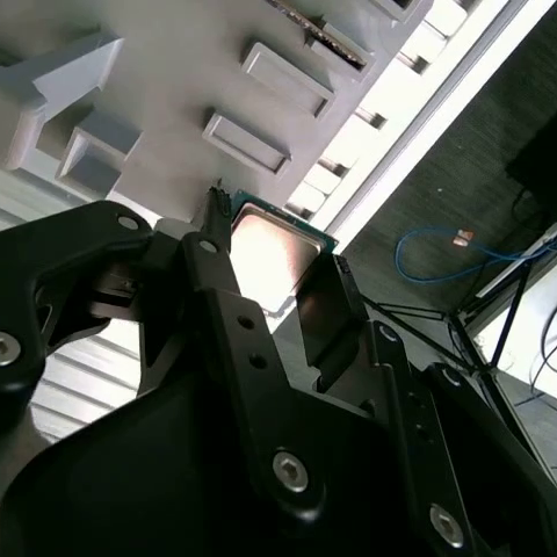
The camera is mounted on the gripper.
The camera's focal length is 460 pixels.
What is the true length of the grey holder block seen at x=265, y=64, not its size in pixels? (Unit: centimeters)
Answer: Estimated 5.6 centimeters.
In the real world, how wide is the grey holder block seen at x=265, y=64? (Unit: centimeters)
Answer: Something like 1.9 centimeters.
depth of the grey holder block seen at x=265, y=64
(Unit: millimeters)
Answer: 266 millimeters.
